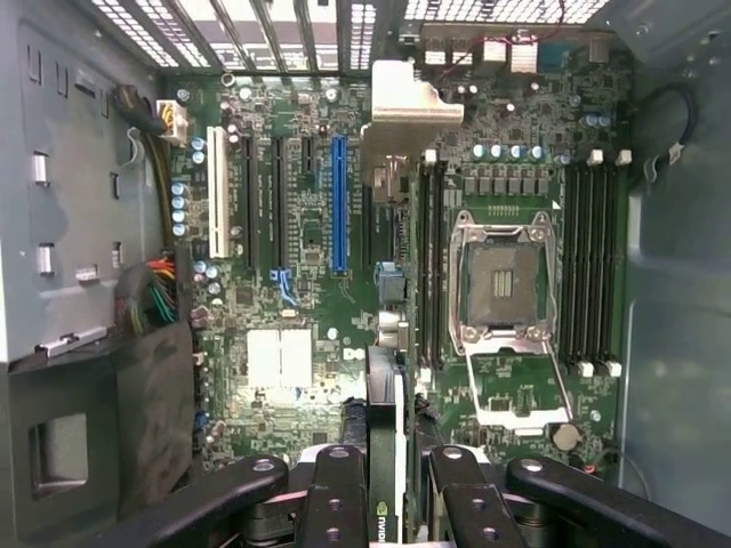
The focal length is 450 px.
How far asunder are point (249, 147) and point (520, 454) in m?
0.294

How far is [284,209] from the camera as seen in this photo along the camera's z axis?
0.304 metres

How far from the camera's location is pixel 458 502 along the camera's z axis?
8.2cm

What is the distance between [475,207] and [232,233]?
168 millimetres

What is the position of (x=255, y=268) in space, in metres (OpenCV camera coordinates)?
(-0.075, -0.007, 0.308)

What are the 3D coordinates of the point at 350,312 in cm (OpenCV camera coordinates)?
(-1.0, 2.3, 31.8)

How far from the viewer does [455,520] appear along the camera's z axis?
0.254 ft

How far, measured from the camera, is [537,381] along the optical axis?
1.078 ft

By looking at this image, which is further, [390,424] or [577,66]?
[577,66]

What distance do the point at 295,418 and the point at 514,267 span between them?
0.190 m

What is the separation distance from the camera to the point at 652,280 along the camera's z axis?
11.70 inches

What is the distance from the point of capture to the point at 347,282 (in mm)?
316

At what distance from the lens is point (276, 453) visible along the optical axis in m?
0.325

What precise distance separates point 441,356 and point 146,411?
0.627 ft

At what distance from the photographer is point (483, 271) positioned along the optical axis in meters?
0.318

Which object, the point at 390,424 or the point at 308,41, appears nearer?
the point at 390,424

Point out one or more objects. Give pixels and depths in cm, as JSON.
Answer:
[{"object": "motherboard", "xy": [297, 285], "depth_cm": 31.5}, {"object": "gpu", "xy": [387, 405], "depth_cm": 13.2}]

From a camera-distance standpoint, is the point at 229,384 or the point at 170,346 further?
the point at 229,384
